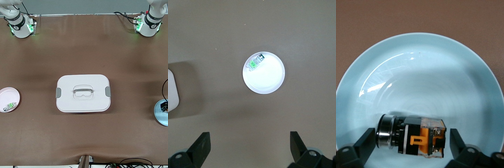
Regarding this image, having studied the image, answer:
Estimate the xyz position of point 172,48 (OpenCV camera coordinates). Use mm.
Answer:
(-362, -161, 635)

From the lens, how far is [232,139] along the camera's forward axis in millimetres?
657

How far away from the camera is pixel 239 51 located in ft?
1.993

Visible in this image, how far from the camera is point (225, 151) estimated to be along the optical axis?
66.8cm

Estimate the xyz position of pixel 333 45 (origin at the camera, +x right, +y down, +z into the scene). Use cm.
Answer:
(35.2, -16.8, 56.5)

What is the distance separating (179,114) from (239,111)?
0.295 meters

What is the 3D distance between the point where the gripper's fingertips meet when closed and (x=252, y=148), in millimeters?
550

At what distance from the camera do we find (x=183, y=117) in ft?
2.192

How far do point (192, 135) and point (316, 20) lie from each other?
781 millimetres

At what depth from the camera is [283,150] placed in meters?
0.639

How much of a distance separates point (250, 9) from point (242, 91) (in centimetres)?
36.0

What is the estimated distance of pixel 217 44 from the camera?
61.4cm

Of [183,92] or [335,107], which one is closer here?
[335,107]

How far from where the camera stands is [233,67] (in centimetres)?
61.8

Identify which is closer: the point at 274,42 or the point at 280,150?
the point at 274,42

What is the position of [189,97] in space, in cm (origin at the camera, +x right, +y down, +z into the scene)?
(-29.6, 6.4, 65.4)

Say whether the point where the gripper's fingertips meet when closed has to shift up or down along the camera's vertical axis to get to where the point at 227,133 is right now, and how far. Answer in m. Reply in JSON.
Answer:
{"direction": "down", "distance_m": 0.180}

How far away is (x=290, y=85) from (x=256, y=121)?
0.230m

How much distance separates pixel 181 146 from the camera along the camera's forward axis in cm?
68.7

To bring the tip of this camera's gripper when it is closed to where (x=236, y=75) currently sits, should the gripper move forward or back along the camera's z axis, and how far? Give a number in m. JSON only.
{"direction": "forward", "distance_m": 0.457}

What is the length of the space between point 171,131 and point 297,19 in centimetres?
79.0

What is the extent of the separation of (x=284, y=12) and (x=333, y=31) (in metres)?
0.222

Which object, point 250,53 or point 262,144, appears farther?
point 262,144

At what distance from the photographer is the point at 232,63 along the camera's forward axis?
617 millimetres

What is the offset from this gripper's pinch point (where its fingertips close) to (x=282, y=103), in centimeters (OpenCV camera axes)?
(14.3, 2.9, 45.0)
